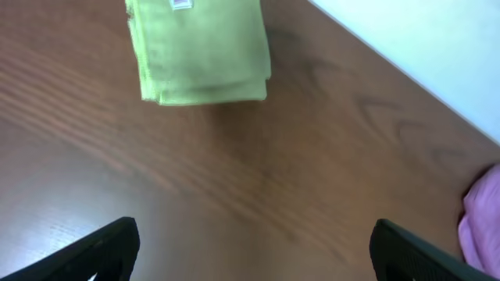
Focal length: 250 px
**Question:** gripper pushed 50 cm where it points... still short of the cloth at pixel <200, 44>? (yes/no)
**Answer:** No

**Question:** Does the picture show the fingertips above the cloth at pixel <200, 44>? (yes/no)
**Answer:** No

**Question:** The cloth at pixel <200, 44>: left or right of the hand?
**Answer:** left

